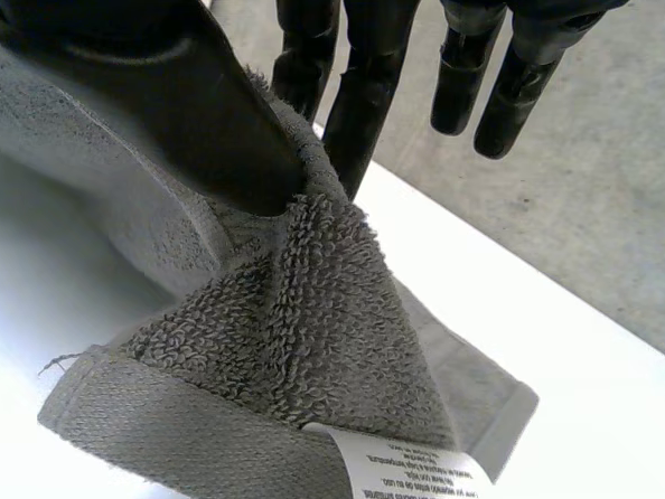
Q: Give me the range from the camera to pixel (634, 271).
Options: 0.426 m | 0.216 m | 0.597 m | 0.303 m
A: 0.597 m
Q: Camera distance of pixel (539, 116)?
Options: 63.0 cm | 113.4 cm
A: 63.0 cm
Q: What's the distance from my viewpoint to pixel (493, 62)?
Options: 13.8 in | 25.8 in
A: 25.8 in
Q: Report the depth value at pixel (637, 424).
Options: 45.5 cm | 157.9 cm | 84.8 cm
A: 45.5 cm
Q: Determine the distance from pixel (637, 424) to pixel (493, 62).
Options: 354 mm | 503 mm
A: 503 mm
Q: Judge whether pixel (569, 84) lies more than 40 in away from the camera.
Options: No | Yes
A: No
